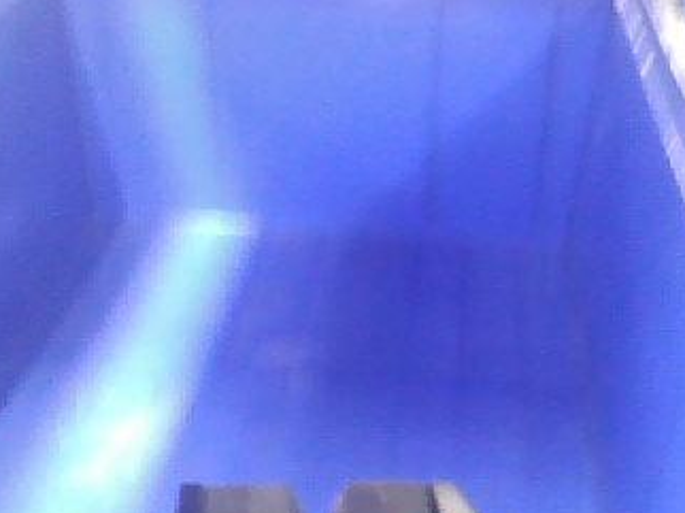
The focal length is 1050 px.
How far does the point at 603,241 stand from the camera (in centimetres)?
53.5

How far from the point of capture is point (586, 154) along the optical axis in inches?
24.03

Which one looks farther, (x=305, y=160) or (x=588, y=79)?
(x=305, y=160)

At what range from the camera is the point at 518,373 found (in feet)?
1.807

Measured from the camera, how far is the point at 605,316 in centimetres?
52.0

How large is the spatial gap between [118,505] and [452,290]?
24.4 cm

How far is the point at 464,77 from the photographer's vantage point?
0.629 m

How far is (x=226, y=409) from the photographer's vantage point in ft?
1.714

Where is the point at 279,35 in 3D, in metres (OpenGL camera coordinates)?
(-0.038, 0.132, -0.630)

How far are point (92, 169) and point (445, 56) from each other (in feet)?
0.763

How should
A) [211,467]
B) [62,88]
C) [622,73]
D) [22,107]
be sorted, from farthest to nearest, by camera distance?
[62,88]
[22,107]
[622,73]
[211,467]

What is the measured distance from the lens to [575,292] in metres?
0.611

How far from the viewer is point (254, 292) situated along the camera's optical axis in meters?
0.614

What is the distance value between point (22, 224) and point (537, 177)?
30.6 centimetres

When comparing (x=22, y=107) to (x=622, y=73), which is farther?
(x=22, y=107)

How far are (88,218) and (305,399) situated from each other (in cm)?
22.0

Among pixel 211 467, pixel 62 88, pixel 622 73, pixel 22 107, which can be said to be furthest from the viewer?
pixel 62 88

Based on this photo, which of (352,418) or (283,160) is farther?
(283,160)

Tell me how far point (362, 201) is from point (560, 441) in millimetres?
227

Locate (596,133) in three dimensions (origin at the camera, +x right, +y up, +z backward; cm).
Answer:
(14.0, 6.8, -58.4)

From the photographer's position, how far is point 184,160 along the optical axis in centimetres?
67.1

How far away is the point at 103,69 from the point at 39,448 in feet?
0.839

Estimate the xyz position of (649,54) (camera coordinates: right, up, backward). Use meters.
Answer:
(0.142, 0.094, -0.495)
